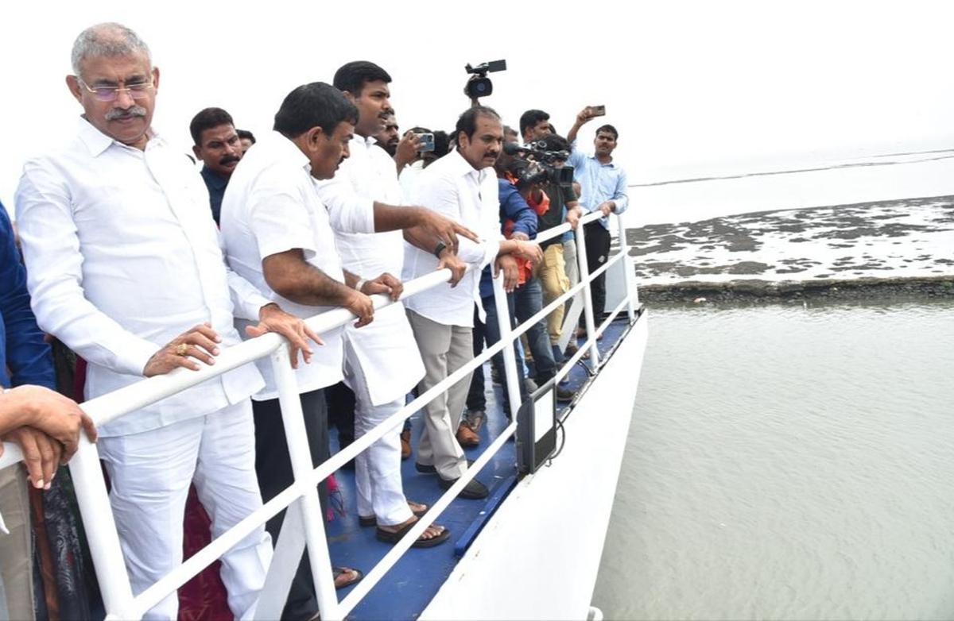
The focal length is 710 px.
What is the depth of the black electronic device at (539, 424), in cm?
282.2
